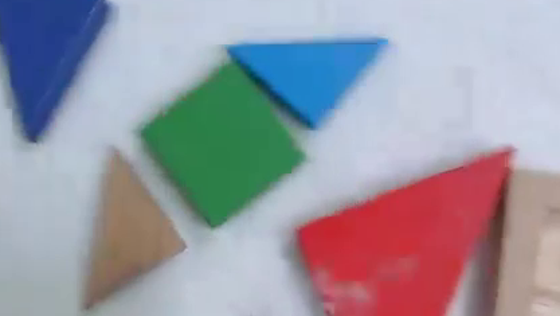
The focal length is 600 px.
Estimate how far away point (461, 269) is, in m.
0.173
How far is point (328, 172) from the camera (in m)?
0.175
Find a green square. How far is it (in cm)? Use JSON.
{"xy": [222, 141], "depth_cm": 17.1}
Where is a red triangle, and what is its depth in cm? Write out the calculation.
Location: (399, 266)
Edge pixels: (318, 219), (459, 282)
Span in the image = sqrt((459 - 318)^2 + (282 - 219)^2) = 154 px
Actual span: about 4.4 cm
Distance from the camera = focal length * actual span / span in the image = 600 * 4.4 / 154 = 17.1 cm
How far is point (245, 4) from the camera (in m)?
0.174
